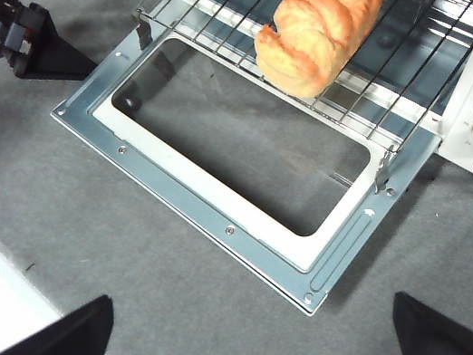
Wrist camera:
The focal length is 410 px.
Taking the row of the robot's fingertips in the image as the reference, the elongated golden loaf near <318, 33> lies above it.
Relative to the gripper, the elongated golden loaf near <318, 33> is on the right.
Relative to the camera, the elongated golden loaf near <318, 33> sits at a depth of 255 mm.
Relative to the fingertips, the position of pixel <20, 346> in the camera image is lower.
